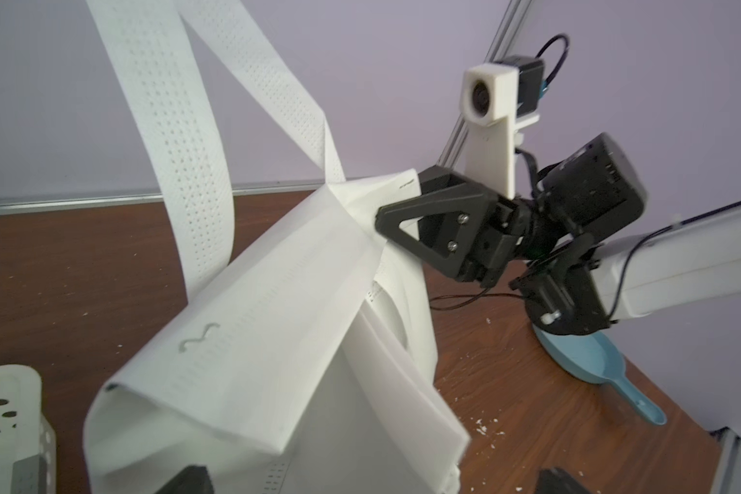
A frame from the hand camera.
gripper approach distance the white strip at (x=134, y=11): 0.055 m.
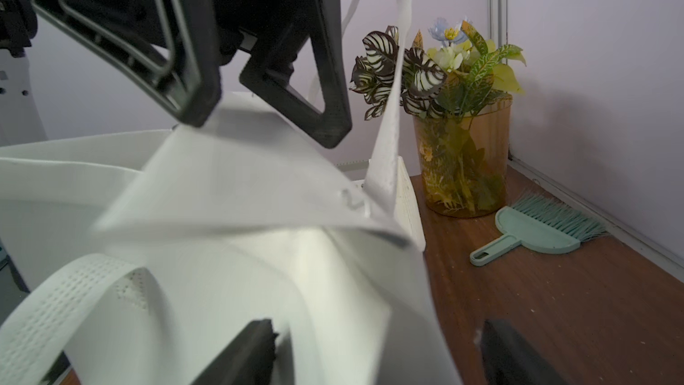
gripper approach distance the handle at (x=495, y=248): 0.278 m.
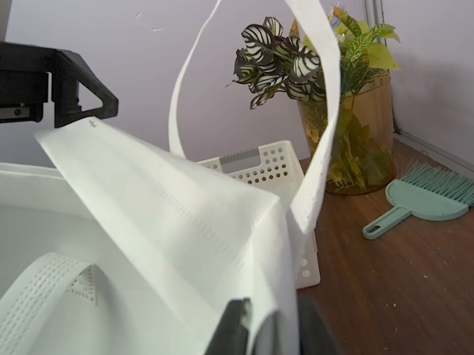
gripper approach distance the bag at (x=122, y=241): 0.033 m.
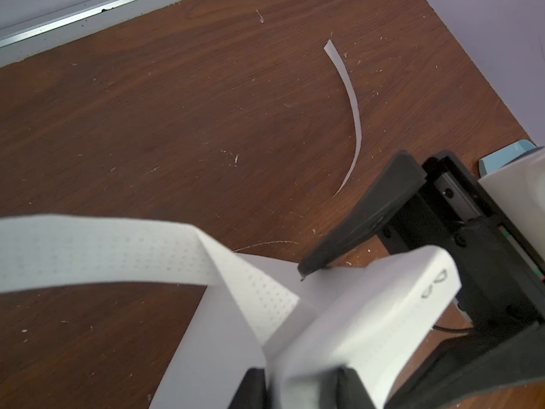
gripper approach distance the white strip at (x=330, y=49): 0.408 m.
